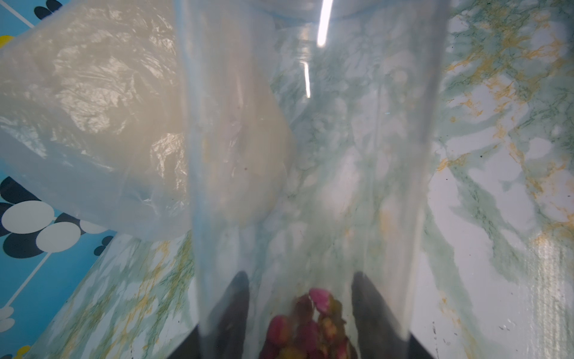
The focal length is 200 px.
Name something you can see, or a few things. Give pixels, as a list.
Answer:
- clear jar (310, 155)

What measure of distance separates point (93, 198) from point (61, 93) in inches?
2.43

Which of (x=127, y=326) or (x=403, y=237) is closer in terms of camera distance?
(x=403, y=237)

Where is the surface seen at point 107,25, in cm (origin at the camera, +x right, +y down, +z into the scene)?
(-10.5, -7.4, 11.0)

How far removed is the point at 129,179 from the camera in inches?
4.89

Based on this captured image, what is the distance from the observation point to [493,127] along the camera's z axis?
25.5cm

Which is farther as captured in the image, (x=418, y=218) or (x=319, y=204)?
(x=319, y=204)

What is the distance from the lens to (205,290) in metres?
0.286

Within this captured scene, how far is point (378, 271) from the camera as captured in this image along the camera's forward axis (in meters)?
0.214

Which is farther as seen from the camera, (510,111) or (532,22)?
(532,22)

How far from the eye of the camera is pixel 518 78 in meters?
0.276

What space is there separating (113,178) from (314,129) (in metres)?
0.280

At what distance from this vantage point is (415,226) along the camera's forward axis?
22.5cm

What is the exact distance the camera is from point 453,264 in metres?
0.204

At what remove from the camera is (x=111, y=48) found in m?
0.111

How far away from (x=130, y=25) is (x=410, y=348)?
0.189m

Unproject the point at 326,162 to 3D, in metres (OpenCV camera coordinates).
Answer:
(0.047, -0.009, 0.310)

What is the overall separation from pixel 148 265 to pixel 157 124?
34.9cm
